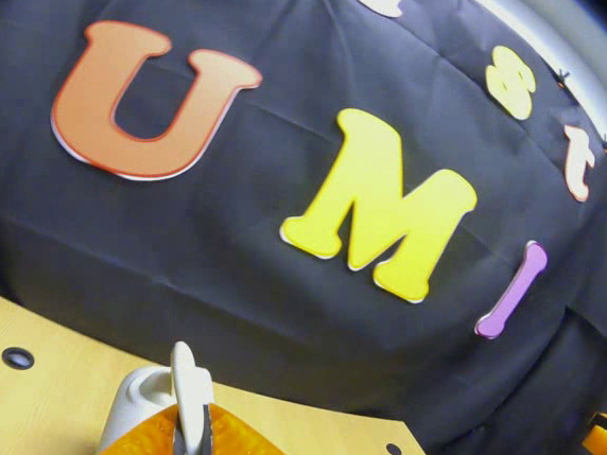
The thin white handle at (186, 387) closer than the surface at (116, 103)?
Yes.
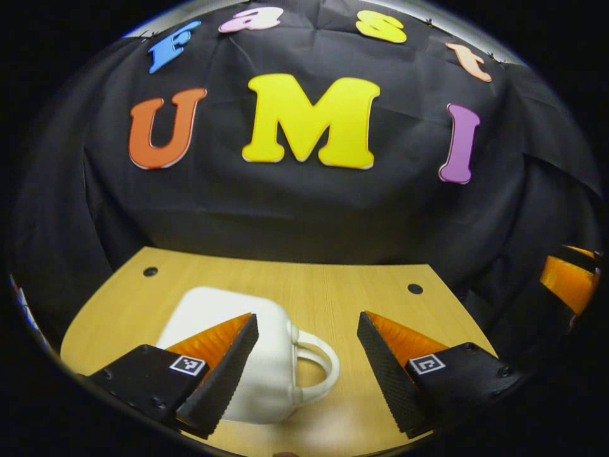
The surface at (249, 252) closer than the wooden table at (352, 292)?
No.
